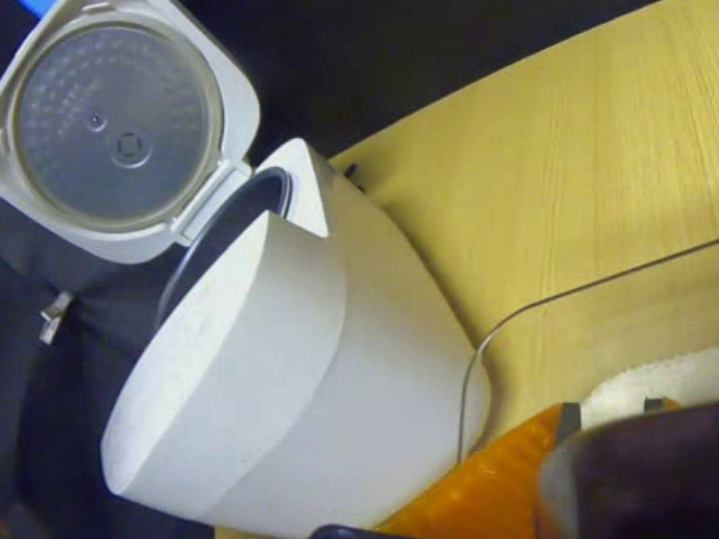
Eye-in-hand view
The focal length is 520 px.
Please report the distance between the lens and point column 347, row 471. 22.3 cm
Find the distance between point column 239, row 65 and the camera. 38.4 cm
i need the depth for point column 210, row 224 44.8 cm
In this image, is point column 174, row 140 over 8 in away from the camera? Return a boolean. True
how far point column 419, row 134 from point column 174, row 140 30.3 cm
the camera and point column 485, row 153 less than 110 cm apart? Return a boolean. True
